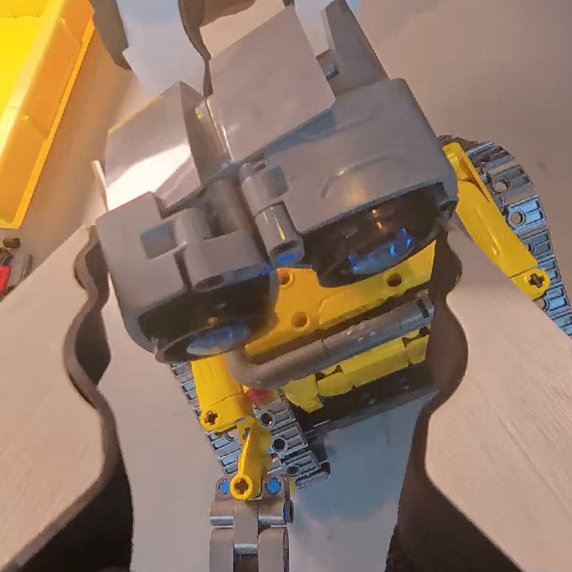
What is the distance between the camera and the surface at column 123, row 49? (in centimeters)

17.3 cm

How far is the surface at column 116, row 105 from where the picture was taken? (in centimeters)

39.3 cm

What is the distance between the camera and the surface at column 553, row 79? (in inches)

12.3 in

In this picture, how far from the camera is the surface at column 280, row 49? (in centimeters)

12.0 cm

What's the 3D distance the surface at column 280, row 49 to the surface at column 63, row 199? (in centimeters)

29.6 cm

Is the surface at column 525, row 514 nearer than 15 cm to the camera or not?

yes

